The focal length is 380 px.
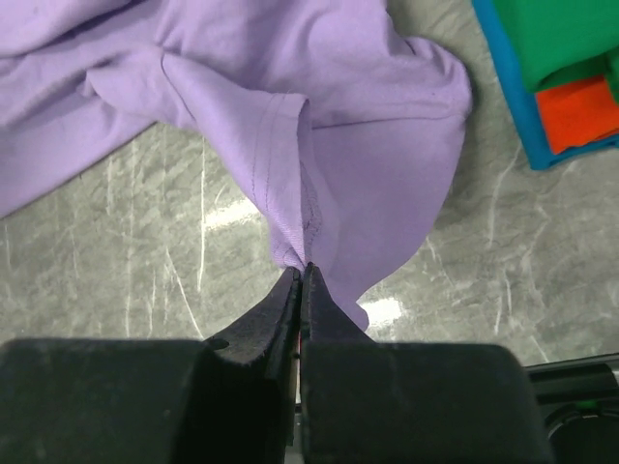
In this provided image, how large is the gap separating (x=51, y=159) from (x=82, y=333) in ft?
0.575

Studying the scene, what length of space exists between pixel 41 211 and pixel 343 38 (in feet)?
1.134

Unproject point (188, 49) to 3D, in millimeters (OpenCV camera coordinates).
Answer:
(-98, -136, 284)

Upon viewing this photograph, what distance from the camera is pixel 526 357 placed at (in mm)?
234

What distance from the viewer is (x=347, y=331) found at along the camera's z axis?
0.280ft

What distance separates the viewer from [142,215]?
0.336 metres

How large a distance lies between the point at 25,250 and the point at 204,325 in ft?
0.767

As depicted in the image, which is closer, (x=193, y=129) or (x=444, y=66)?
(x=444, y=66)

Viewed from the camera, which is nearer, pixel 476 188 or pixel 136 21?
pixel 476 188

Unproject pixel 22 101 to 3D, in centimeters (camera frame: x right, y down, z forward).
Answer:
(-29.8, -13.0, 38.0)

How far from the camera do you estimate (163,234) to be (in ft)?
1.078

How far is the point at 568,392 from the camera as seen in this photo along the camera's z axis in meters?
0.225

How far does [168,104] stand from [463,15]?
0.708 feet

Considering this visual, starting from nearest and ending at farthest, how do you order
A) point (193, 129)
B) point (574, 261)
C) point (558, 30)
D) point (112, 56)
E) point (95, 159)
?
1. point (558, 30)
2. point (574, 261)
3. point (193, 129)
4. point (112, 56)
5. point (95, 159)

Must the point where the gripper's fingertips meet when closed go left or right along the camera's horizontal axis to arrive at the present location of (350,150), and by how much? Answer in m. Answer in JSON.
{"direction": "right", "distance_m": 0.026}

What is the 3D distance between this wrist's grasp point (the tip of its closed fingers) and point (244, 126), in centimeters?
9.0

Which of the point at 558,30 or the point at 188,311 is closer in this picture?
the point at 558,30

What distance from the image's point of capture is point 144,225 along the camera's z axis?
336 millimetres

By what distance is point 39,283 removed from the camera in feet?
1.291

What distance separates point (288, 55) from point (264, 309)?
0.220m

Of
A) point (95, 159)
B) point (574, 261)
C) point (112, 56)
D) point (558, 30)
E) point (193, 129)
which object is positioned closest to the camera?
point (558, 30)

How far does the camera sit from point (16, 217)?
39.8cm

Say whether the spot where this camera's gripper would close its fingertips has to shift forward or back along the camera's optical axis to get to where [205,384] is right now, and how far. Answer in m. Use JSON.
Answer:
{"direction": "back", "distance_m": 0.112}

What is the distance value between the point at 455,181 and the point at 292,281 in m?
0.158

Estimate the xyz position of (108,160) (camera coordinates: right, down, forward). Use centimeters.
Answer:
(-19.1, -6.3, 34.5)

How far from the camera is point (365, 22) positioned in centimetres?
24.1

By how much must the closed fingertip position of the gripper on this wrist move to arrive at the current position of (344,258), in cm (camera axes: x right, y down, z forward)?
(1.9, -0.4, 4.0)
